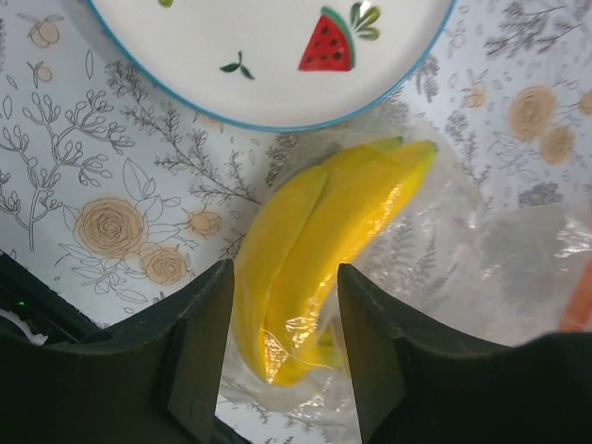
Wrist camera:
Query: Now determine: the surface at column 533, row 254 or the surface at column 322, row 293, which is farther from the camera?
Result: The surface at column 533, row 254.
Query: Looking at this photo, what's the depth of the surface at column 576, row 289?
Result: Approximately 36.2 centimetres.
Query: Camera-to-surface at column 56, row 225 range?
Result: Approximately 21.4 centimetres.
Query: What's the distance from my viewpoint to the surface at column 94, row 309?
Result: Approximately 23.8 centimetres.
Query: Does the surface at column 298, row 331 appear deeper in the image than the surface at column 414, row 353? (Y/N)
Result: Y.
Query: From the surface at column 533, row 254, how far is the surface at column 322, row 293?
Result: Approximately 24.0 centimetres.
